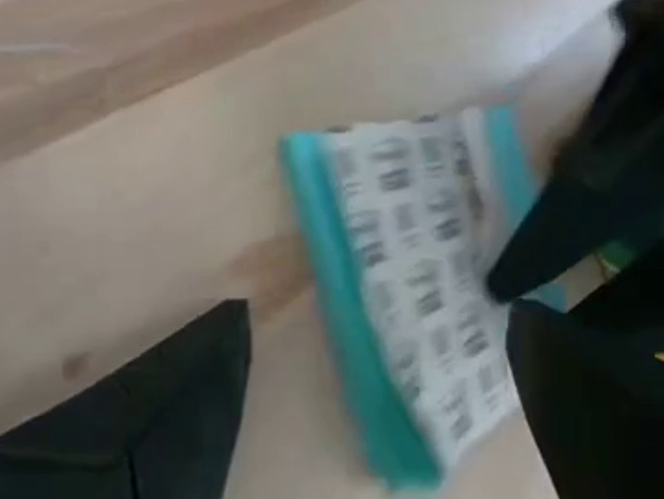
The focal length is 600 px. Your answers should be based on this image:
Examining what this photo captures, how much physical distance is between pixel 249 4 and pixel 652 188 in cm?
9.6

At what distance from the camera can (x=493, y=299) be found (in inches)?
6.19

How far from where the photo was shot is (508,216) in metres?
0.167

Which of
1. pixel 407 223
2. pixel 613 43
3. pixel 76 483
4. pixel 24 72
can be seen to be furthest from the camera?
pixel 613 43

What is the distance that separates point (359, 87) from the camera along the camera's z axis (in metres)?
0.140

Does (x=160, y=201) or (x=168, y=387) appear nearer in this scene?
(x=168, y=387)

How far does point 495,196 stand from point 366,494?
0.086 m

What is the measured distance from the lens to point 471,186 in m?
0.159

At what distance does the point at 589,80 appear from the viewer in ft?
0.712

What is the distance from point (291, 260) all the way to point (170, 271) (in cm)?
2.6

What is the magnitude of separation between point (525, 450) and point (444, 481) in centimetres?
3.2

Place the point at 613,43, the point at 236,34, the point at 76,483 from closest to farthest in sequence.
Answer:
the point at 76,483
the point at 236,34
the point at 613,43

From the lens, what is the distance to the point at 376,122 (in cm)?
14.2

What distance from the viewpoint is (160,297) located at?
10.1cm

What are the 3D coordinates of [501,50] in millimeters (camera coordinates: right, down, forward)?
(52, -62, 182)

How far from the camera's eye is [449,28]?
0.547 feet

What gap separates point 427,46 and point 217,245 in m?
0.087

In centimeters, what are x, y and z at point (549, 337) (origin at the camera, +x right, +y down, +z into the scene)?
(3.3, 1.3, 9.1)

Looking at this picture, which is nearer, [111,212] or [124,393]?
[124,393]

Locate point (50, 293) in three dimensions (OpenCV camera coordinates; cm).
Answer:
(-4.3, 0.7, 9.0)

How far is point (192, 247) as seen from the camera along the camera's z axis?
0.107m

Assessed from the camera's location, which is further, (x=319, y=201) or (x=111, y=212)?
(x=319, y=201)

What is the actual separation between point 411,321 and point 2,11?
10.0cm
